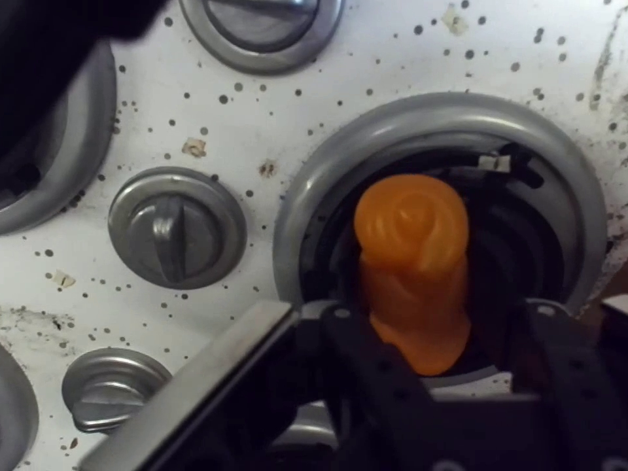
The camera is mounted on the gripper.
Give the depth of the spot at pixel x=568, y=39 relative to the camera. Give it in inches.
I'd say 6.5in.
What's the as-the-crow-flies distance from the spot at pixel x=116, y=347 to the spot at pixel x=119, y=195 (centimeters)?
About 8.3cm apart.
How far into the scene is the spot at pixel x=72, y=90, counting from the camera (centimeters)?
Close to 17.6cm.
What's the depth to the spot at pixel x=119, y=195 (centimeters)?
The depth is 19.4cm.
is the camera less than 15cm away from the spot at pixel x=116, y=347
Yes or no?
no
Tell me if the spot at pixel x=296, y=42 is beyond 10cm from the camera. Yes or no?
yes
